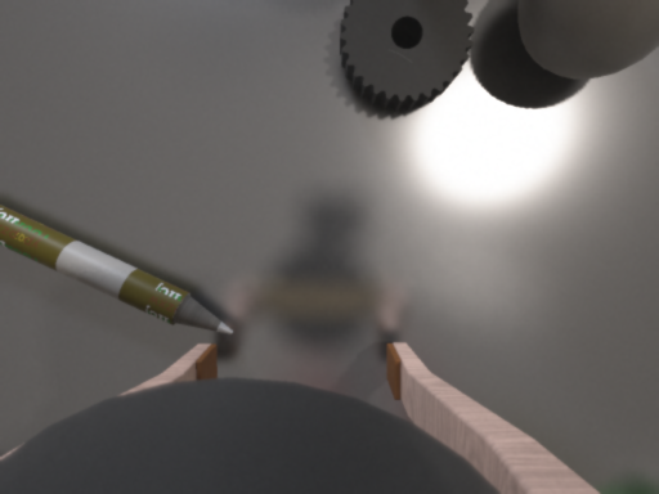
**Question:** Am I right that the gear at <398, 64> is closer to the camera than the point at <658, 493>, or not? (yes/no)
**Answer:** yes

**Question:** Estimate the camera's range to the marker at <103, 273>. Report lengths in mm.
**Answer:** 151

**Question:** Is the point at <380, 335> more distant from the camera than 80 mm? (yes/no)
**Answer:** yes

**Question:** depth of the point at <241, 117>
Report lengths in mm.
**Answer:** 159

